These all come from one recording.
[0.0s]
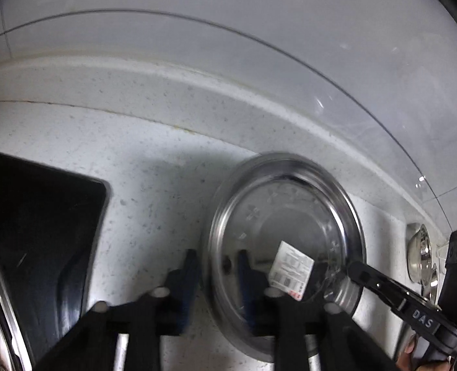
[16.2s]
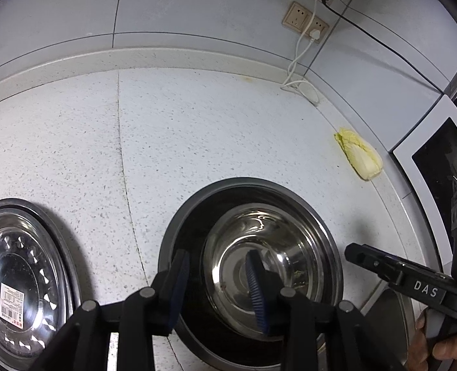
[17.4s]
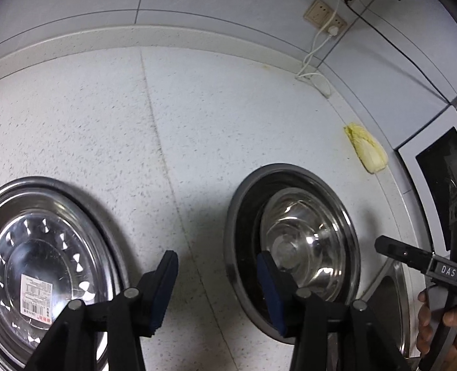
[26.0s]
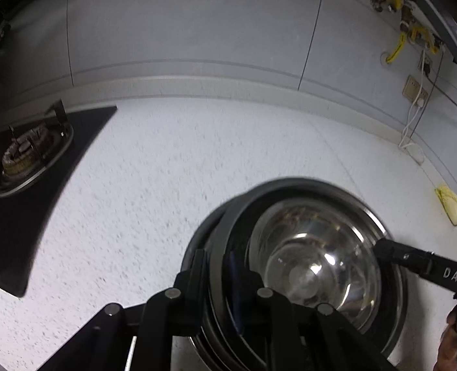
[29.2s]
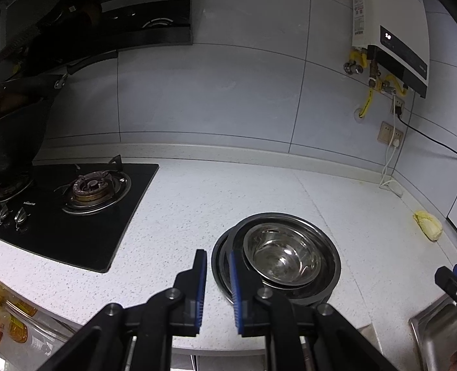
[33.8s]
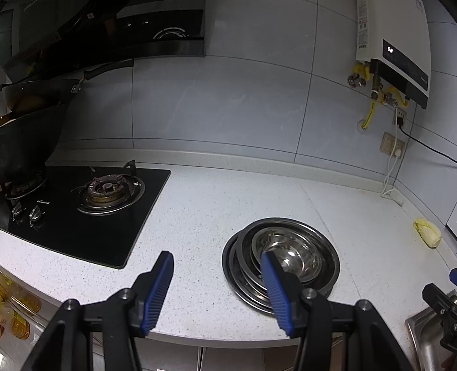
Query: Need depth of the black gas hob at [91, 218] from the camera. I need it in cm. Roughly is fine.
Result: about 36cm
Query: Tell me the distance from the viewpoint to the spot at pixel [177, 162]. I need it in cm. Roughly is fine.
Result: about 66cm
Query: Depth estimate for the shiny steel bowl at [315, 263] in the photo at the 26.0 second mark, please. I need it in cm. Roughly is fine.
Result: about 16cm
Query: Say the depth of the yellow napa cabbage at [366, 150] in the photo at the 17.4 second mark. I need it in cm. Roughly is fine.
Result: about 41cm
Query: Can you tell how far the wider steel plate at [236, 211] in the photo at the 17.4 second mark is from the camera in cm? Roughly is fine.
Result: about 15cm
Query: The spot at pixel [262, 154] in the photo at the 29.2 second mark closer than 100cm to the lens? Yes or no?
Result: yes
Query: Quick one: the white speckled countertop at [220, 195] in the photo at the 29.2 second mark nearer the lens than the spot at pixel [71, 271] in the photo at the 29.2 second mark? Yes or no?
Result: no
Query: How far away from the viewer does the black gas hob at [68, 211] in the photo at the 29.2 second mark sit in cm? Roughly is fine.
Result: about 33cm
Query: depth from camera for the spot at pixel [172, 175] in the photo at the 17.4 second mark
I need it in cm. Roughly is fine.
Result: about 20cm
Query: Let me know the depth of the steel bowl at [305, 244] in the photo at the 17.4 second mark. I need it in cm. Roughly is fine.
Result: about 21cm
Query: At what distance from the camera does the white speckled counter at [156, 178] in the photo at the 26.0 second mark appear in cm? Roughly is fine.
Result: about 22cm
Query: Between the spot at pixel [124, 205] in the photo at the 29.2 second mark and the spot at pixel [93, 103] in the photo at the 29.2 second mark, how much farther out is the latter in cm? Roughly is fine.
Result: about 13cm
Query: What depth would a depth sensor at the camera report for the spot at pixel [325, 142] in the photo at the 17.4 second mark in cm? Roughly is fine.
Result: about 38cm
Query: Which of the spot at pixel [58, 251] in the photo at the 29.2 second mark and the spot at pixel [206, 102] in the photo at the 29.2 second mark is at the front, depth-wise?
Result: the spot at pixel [58, 251] in the photo at the 29.2 second mark
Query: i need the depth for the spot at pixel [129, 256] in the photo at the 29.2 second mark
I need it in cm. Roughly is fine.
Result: about 28cm
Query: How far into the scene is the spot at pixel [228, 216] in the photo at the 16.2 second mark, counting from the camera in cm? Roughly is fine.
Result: about 17cm
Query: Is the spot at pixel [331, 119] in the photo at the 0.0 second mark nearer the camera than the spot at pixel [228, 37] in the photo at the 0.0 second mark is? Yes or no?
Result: no
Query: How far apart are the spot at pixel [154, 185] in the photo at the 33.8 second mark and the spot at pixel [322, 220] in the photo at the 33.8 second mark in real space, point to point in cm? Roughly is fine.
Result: about 46cm
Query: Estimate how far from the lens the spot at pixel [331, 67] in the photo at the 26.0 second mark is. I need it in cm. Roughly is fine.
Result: about 40cm
